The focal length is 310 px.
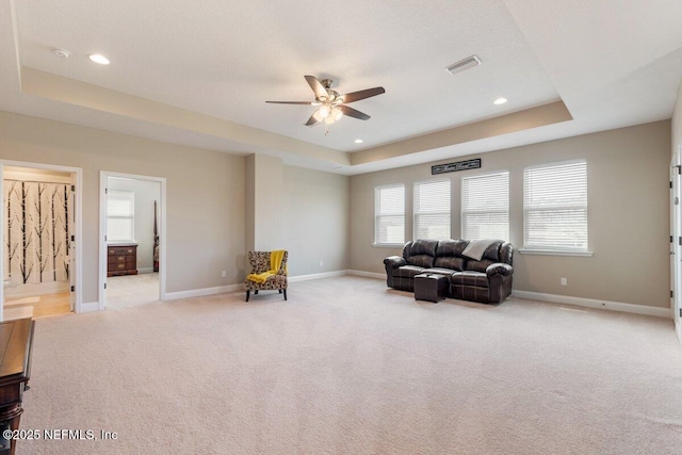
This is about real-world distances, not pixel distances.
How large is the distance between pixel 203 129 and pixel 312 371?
4.05 m

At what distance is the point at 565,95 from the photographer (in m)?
3.64

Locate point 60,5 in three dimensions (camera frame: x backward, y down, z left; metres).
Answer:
(-2.56, -1.82, 2.30)

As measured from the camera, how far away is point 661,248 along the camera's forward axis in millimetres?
4469

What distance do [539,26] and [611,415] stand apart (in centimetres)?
282

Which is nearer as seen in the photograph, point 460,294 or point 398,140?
point 460,294

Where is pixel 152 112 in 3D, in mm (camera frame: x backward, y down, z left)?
(-4414, -1627, 2659)

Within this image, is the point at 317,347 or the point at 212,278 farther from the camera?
the point at 212,278

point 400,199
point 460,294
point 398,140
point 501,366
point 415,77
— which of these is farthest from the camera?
point 400,199

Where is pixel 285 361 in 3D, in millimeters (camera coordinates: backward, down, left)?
(-2928, 1259, 525)

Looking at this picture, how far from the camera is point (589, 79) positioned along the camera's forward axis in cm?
324

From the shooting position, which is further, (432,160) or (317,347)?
(432,160)

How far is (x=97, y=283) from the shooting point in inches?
189

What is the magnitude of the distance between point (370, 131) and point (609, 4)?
3918 millimetres

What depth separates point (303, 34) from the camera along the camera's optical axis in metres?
2.93

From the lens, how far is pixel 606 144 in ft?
16.0

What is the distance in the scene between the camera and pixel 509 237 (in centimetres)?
589

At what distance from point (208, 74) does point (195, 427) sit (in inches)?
140

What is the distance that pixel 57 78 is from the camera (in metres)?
3.70

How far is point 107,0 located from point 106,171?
312cm

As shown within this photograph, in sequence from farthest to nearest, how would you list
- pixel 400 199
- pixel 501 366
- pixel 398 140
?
pixel 400 199
pixel 398 140
pixel 501 366

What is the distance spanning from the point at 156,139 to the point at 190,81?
6.39 ft

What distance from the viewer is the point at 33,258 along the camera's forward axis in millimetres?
5891
